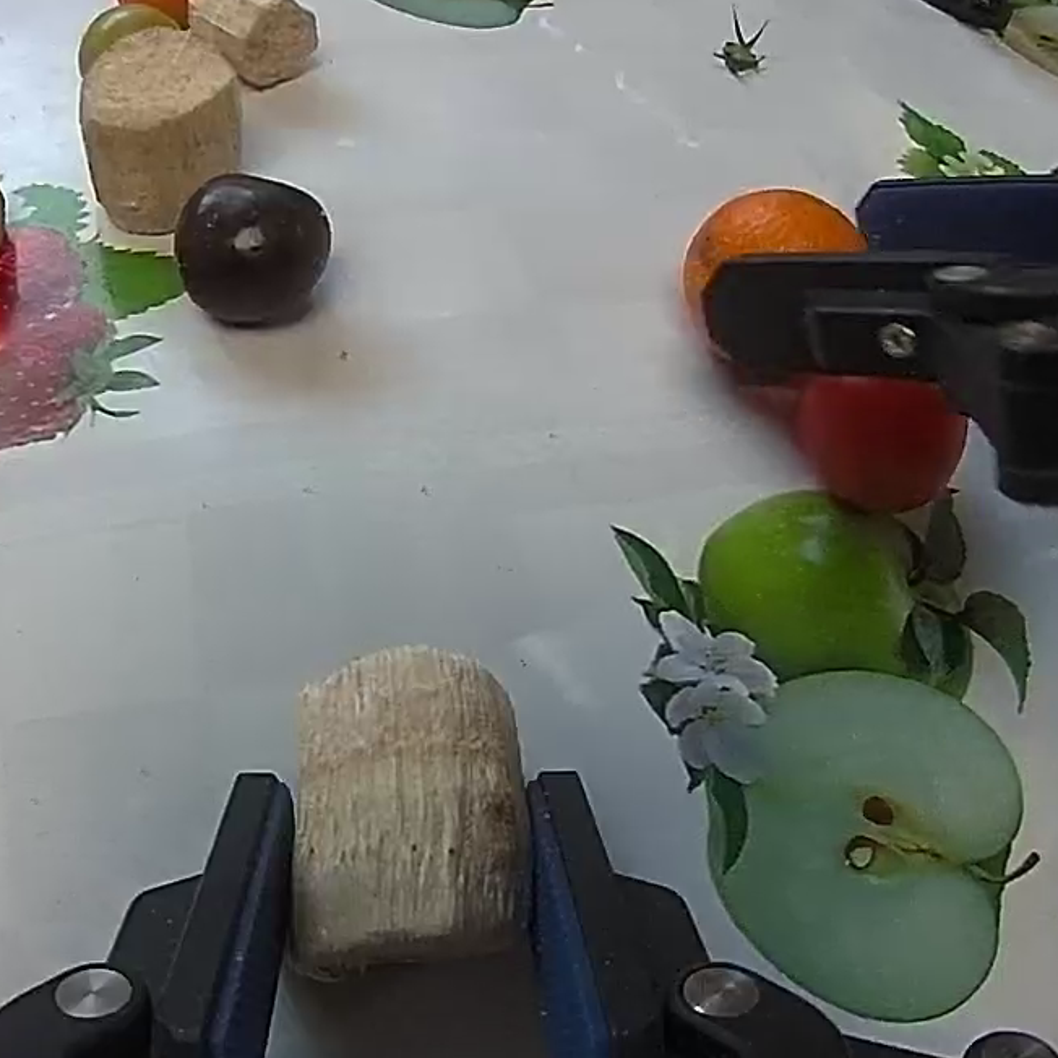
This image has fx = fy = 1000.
Operator: If the items were listed from top to bottom as they appear in the image, would the beige cork-like cylinder @ (x=406, y=821) come before the dark plum?
Robot: no
Operator: With one ping from a sonar on the camera, would it pick up the echo off the dark plum before the one off the beige cork-like cylinder @ (x=406, y=821)?
Robot: no
Operator: If the wrist turned the camera away from the dark plum, would it be turning left or right?
Robot: right
